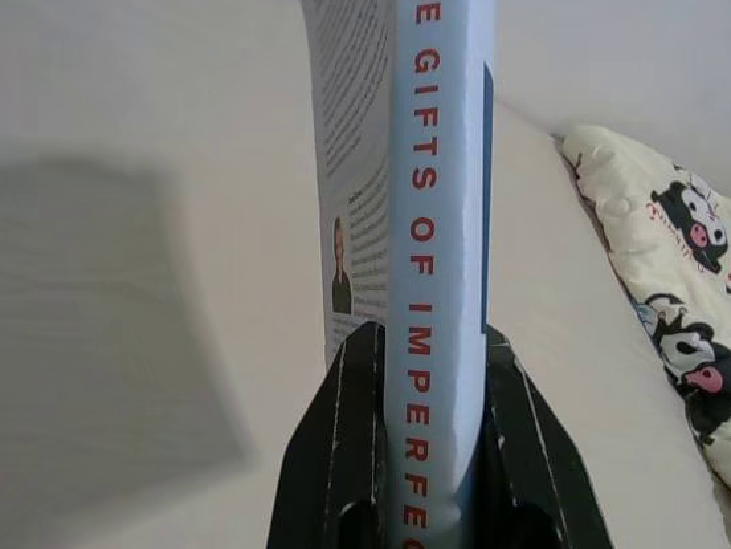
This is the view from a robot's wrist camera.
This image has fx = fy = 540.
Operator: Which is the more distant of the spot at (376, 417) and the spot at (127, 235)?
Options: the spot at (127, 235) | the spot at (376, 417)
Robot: the spot at (127, 235)
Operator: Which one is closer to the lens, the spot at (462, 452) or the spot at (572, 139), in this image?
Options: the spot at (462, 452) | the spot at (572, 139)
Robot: the spot at (462, 452)
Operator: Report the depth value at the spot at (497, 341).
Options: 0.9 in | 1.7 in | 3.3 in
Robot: 3.3 in
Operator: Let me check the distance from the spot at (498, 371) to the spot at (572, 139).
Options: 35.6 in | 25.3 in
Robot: 35.6 in
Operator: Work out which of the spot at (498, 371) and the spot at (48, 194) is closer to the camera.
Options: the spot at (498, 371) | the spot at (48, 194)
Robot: the spot at (498, 371)
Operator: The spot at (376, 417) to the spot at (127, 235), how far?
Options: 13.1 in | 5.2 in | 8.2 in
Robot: 13.1 in
